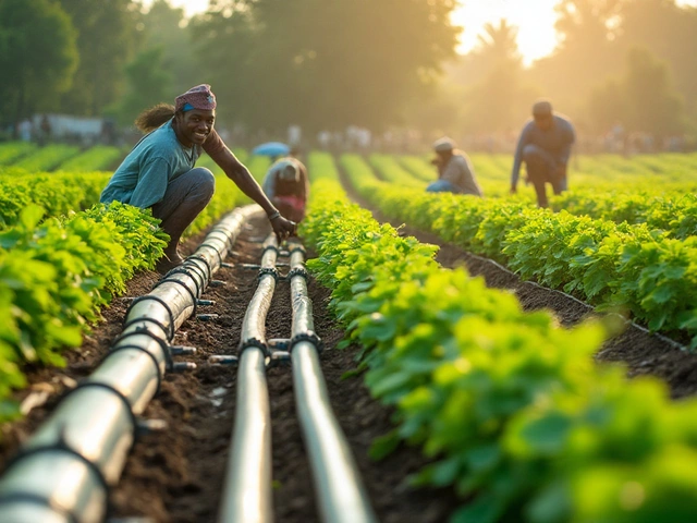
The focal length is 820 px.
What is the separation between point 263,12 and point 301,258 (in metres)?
49.1

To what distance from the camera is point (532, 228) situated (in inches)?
299

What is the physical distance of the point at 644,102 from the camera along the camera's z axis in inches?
2313

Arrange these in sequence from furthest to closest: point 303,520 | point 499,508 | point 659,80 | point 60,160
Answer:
point 659,80 > point 60,160 > point 303,520 > point 499,508

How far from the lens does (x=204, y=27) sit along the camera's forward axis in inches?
2183

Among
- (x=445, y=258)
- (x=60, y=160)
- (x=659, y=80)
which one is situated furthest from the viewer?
(x=659, y=80)

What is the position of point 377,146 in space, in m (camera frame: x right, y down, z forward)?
(1.88, -7.50, 53.81)

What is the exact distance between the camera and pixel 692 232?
25.6 ft

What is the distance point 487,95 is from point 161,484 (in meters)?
75.1

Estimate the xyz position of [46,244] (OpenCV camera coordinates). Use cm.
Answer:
(-159, -9, 434)

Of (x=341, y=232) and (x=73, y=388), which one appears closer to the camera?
(x=73, y=388)

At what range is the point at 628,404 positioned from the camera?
2066mm

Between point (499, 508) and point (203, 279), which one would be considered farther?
point (203, 279)

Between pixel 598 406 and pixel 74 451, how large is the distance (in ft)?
5.89

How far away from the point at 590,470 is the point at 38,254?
120 inches

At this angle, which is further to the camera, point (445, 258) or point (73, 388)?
point (445, 258)

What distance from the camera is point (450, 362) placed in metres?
2.76

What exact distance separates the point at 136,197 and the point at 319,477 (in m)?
4.87

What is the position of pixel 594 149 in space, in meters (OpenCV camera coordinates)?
(15.59, -7.09, 52.31)

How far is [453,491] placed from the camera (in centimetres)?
292

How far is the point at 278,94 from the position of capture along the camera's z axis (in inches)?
2125

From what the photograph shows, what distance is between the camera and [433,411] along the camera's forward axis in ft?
9.07

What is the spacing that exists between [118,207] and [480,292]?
160 inches
